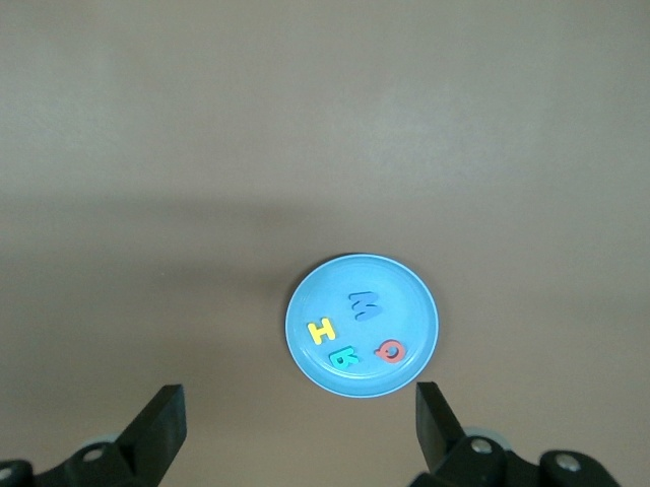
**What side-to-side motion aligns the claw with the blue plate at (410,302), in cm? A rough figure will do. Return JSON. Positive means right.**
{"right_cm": 12}

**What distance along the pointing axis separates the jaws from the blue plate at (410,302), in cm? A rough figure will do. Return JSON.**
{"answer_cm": 35}

